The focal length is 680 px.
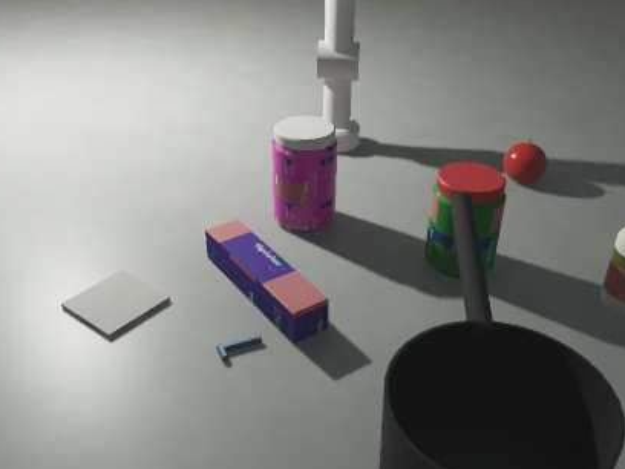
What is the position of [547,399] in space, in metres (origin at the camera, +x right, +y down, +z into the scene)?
(0.196, 0.137, 0.563)

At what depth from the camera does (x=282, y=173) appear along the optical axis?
2.653ft

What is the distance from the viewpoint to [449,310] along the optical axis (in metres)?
0.721

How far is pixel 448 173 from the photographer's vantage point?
0.742 meters

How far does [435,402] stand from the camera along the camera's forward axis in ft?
1.954

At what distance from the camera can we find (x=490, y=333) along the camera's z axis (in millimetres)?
560

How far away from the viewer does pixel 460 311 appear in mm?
719

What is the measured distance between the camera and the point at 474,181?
0.728 metres

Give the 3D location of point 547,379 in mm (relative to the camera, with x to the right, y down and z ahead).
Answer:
(194, 119, 556)

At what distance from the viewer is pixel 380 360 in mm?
655

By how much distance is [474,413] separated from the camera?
0.594m

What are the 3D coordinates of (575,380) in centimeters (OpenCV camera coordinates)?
(20.8, 11.6, 53.2)
